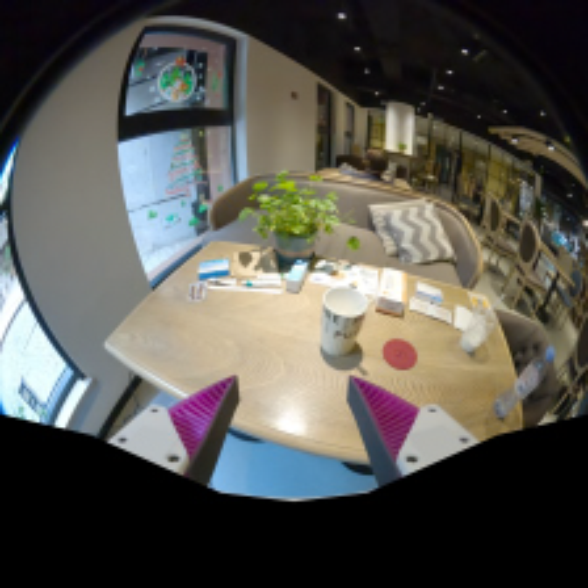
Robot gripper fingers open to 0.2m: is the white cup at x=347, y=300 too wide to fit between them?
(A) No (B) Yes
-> (A)
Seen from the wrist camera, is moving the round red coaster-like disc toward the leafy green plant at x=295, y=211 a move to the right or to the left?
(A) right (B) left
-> (B)
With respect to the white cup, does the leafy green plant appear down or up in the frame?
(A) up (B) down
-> (A)
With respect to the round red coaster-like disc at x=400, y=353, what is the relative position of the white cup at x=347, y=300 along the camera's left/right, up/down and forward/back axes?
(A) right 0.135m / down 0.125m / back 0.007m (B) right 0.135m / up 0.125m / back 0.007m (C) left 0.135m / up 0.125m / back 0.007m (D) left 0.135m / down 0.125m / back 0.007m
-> (C)
